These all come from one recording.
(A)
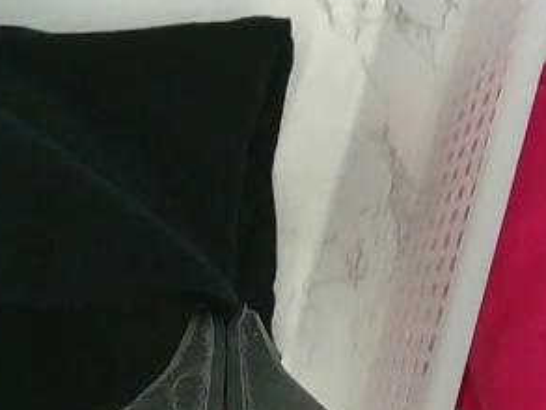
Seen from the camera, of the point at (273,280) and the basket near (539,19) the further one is the point at (273,280).
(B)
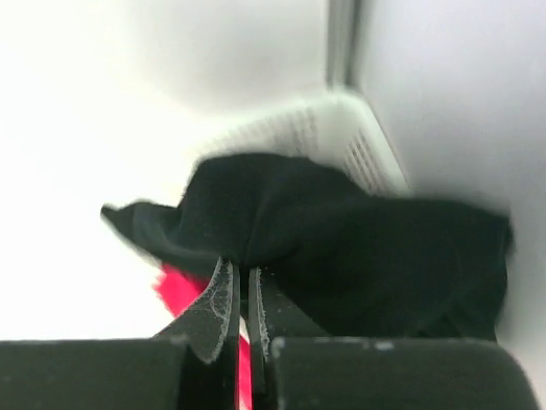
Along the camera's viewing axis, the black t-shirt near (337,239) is 0.163 m out.
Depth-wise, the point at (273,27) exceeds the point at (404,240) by 0.163 m.
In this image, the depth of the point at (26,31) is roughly 0.289 m.
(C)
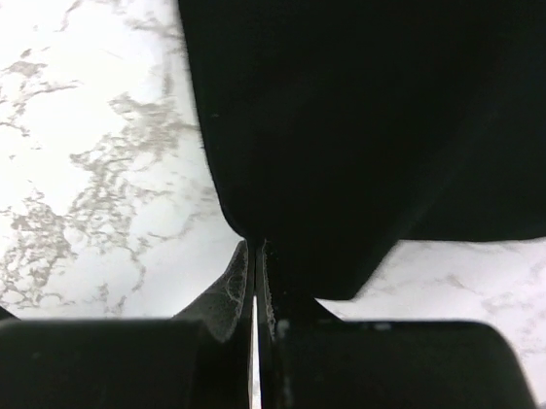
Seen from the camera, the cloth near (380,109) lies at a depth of 0.145 m.
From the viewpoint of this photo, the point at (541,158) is 0.170 m away.
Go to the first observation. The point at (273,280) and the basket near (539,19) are 0.154 m apart.
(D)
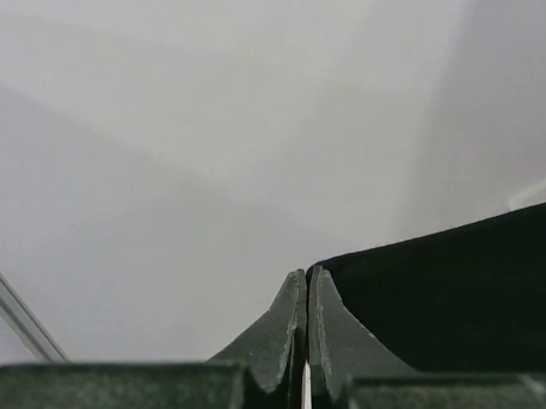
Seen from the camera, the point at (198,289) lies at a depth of 0.905 m.
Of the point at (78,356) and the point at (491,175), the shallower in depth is the point at (78,356).
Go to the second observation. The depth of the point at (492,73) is 0.205 m.
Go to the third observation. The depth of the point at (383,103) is 0.144 m.
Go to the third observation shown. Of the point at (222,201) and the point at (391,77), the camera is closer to the point at (391,77).
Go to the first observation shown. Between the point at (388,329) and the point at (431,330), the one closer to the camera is the point at (431,330).
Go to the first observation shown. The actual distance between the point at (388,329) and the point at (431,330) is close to 0.064 m.
